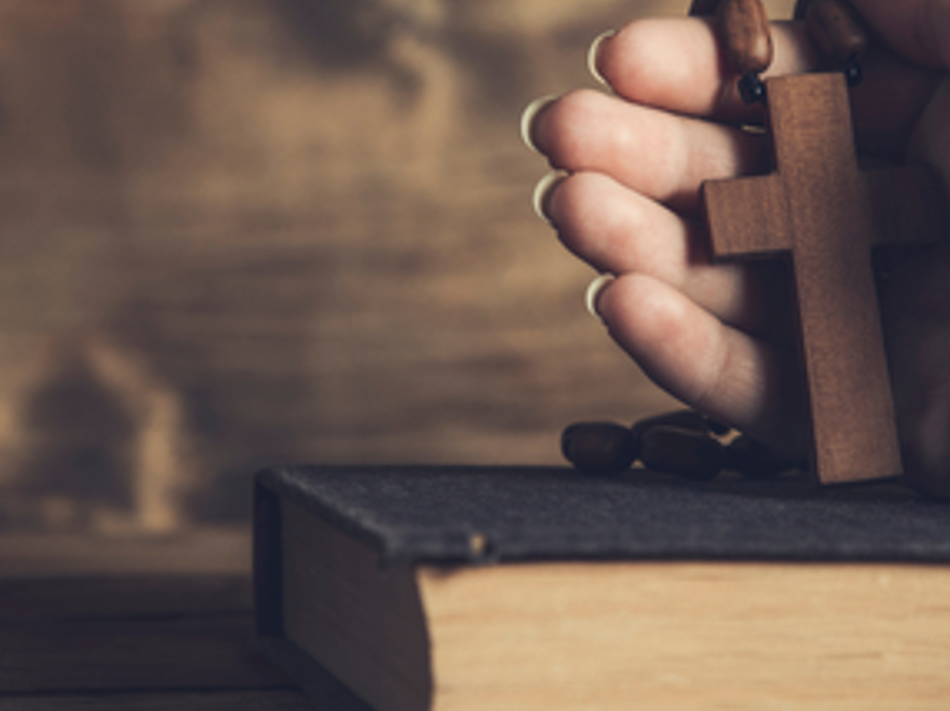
Give me the width of the wooden cross, please.
(1) 4.0 centimetres
(2) 7.5 centimetres
Answer: 1
Longest side of the wooden cross — how long?
(1) 7.3 centimetres
(2) 15.6 centimetres
Answer: 1
